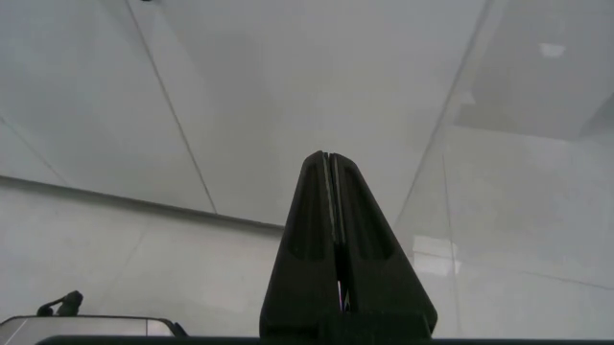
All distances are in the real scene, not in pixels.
**What's the length of the vector from the point at column 570, row 220 to the point at column 143, row 299? Use a full sentence.**
Between the point at column 570, row 220 and the point at column 143, row 299, the distance is 41.3 inches.

**How far away from the viewer does the point at column 332, row 19 sit? Use a full sentence.**
The point at column 332, row 19 is at a depth of 12.9 inches.

**I need to know which is nearer the camera, the point at column 540, row 297 or the point at column 603, row 197. Use a full sentence.**
From the camera's viewpoint, the closer of the point at column 540, row 297 and the point at column 603, row 197 is the point at column 540, row 297.

**Say how far the point at column 463, row 214 is from the point at column 540, row 297. Use a full sentence.**
The Euclidean distance from the point at column 463, row 214 to the point at column 540, row 297 measures 9.2 inches.

**I need the actual distance from the point at column 332, row 19 to the point at column 539, row 124, not the on-screen one. Use a full sentence.**
The 3D distance between the point at column 332, row 19 and the point at column 539, row 124 comes to 38.2 inches.

**Between the point at column 570, row 220 and the point at column 143, row 299, which is further from where the shot was taken? Use a full sentence.**
As for the point at column 143, row 299 and the point at column 570, row 220, the farther away is the point at column 570, row 220.

